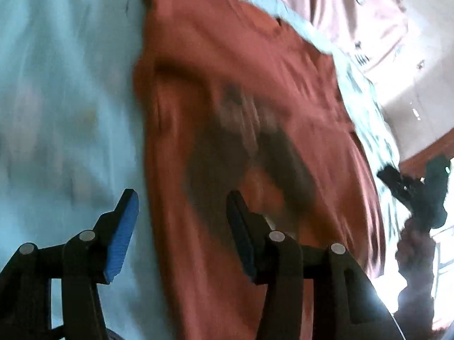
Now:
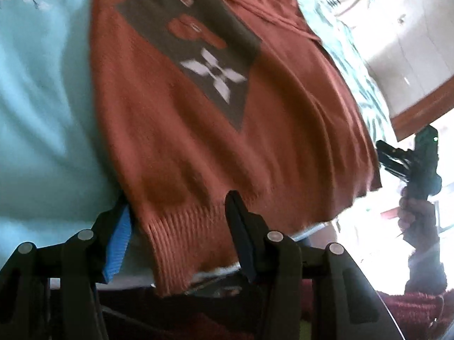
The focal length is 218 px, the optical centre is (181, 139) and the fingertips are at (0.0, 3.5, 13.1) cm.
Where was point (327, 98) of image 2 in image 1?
[355, 214]
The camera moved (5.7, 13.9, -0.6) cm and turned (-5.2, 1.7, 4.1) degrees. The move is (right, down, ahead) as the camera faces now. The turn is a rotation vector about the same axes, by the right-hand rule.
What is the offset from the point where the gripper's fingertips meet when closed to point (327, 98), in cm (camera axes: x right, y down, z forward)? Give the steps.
In image 1: (355, 214)
Lens distortion: too large to triangulate
Depth by eye ≈ 24.6 cm
Right of the camera ≈ 20.0 cm
Down from the camera ≈ -5.6 cm
Offset = (right, down, depth) - fingertips = (20.0, -5.6, 24.6) - (0.0, 3.5, 13.1) = (20.0, -9.1, 11.5) cm
If I closed now, would that point be between the fingertips? no
